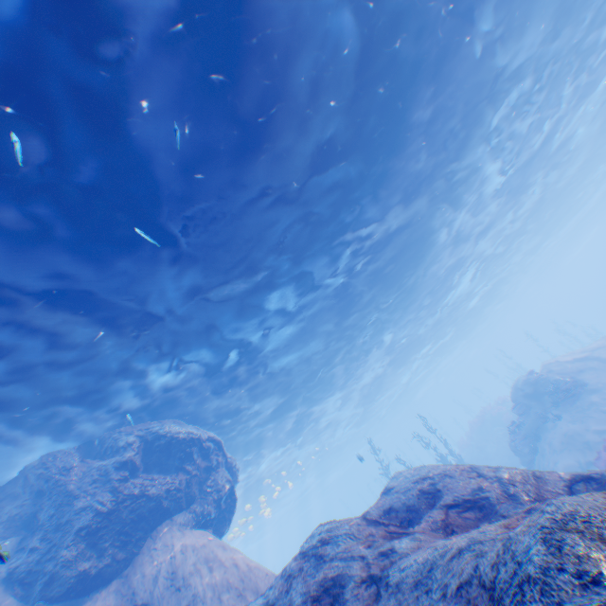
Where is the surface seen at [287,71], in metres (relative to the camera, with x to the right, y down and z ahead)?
(-0.37, -5.44, 7.12)

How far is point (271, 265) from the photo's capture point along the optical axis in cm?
1105

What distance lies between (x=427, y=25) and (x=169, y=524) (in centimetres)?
1702

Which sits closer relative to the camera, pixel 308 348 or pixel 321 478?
pixel 308 348

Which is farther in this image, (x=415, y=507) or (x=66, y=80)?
(x=415, y=507)

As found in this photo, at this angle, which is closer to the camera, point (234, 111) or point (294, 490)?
point (234, 111)

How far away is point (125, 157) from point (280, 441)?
79.8 feet

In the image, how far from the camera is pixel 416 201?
14.0m

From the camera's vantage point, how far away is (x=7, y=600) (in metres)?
7.64

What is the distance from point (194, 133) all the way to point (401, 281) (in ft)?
49.9

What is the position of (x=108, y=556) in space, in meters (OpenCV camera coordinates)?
(-5.48, 7.14, 8.54)

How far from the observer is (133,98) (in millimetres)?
5793

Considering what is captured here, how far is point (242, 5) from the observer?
5875 mm

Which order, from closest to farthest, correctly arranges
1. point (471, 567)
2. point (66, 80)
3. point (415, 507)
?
point (471, 567)
point (66, 80)
point (415, 507)

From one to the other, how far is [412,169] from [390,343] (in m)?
16.7

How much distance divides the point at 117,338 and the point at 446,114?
13.9m

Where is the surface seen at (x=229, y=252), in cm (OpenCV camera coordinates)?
(-231, -159, 953)

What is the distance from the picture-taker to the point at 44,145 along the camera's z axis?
18.0 feet

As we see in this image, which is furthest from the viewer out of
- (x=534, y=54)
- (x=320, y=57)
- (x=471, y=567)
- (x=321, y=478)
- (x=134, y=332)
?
(x=321, y=478)

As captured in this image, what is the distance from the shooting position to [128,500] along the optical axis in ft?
30.8

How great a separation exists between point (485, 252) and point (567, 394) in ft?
43.2

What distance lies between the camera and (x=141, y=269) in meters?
8.15

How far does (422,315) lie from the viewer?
87.1 feet
